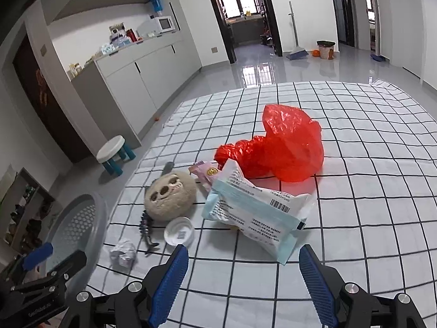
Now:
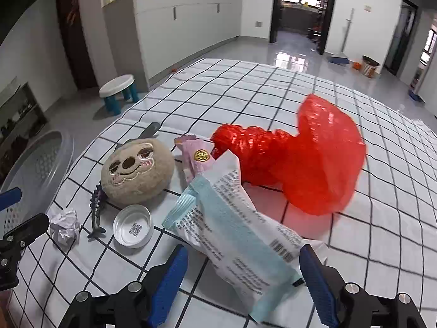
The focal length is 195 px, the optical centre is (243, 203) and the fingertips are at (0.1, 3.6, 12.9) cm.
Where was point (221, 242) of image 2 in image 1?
[240, 212]
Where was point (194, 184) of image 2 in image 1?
[214, 186]
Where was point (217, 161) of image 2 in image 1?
[223, 169]
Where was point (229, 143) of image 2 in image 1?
[227, 157]
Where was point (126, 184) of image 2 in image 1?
[167, 203]
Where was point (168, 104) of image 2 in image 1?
[171, 147]
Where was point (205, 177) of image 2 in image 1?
[219, 179]
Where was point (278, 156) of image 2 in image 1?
[261, 152]
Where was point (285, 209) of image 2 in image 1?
[280, 184]
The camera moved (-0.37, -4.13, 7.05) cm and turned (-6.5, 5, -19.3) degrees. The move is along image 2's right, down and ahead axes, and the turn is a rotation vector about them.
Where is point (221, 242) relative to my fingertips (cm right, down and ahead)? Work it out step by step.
Match in image 1: (240, 212)
Lens distortion: small
Corrected for the turn = (240, 212) rotated by (6.5, -5, 19.3) degrees = (224, 186)
Parallax in y = 186 − 242 = -56 px
Pixels from centre = 186 − 203 = -17 px
Depth = (focal length × move down − pixels from centre × move ahead) / parallax = (195 × (-4.13) − (-17) × 7.05) / (-56) = (-805.35 − (-119.85)) / (-56) = -685.5 / (-56) = 12.2 cm
Right of the camera = (x − centre x) × depth / focal length = (221 − 243) × 12.2 / 195 = -1.4 cm
Down from the camera = (y − centre y) × depth / focal length = (242 − 203) × 12.2 / 195 = 2.4 cm
Offset = (right, down, depth) − fingertips = (-1.4, 2.4, 12.2) − (0.1, 3.6, 12.9) = (-1.5, -1.2, -0.7) cm
Between the fingers? maybe
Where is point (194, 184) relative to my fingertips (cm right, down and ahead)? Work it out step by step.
Match in image 1: (214, 186)
Lens distortion: small
Corrected for the turn = (214, 186) rotated by (6.5, -5, 19.3) degrees = (207, 151)
Parallax in y = 151 − 184 = -33 px
Pixels from centre = 151 − 203 = -52 px
Depth = (focal length × move down − pixels from centre × move ahead) / parallax = (195 × (-4.13) − (-52) × 7.05) / (-33) = (-805.35 − (-366.6)) / (-33) = -438.75 / (-33) = 13.3 cm
Right of the camera = (x − centre x) × depth / focal length = (194 − 243) × 13.3 / 195 = -3.3 cm
Down from the camera = (y − centre y) × depth / focal length = (184 − 203) × 13.3 / 195 = -1.3 cm
Offset = (right, down, depth) − fingertips = (-3.3, -1.3, 13.3) − (0.1, 3.6, 12.9) = (-3.4, -4.9, 0.4) cm
Between the fingers? no
